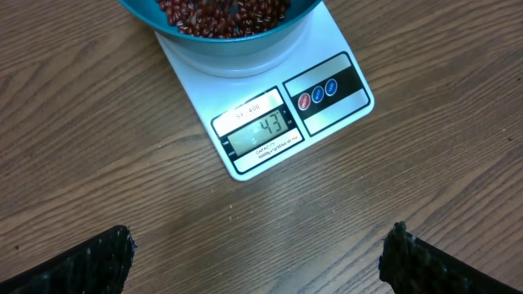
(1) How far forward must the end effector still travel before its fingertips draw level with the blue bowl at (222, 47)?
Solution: 10.9 cm
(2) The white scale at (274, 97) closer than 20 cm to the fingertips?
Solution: Yes
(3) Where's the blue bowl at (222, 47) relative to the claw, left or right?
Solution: Left
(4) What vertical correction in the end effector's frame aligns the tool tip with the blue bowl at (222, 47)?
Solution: 5.5 cm up
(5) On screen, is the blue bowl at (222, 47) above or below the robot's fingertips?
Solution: Above
